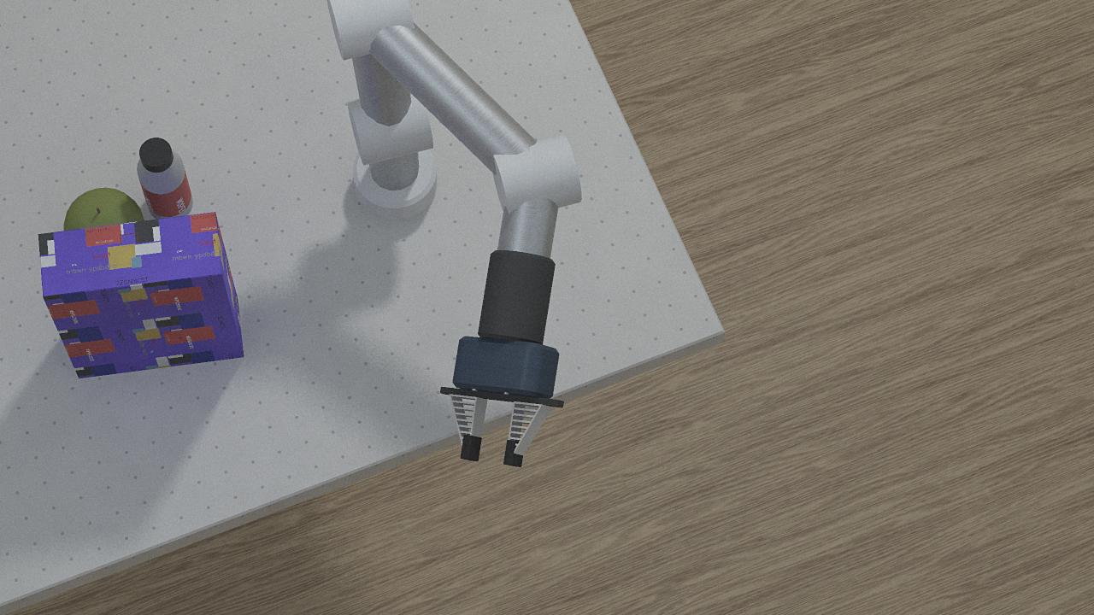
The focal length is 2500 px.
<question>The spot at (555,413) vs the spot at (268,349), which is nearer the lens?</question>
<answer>The spot at (268,349) is closer to the camera.</answer>
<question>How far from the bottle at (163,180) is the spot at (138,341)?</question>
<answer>Approximately 0.5 feet.</answer>
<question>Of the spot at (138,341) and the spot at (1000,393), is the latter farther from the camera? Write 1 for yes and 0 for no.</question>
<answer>1</answer>
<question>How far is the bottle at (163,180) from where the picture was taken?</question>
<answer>About 7.6 feet.</answer>
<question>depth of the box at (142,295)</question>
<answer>Roughly 7.2 feet from the viewpoint.</answer>
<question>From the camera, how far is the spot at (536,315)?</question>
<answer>Maybe 7.1 feet.</answer>
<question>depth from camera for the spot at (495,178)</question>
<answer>I'd estimate 7.2 feet.</answer>
